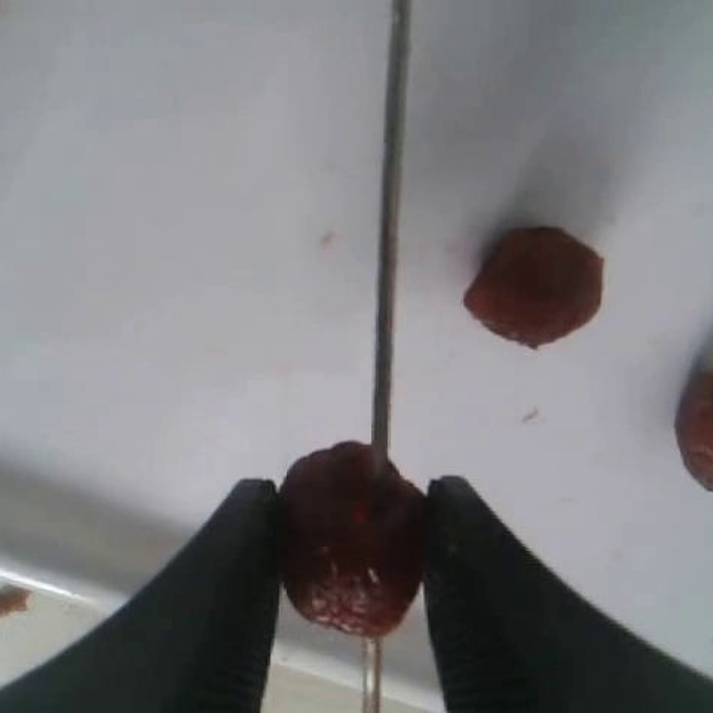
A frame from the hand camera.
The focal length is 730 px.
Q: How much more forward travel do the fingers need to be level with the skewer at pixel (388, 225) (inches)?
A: 2
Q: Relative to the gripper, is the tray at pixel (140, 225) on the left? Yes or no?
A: Yes
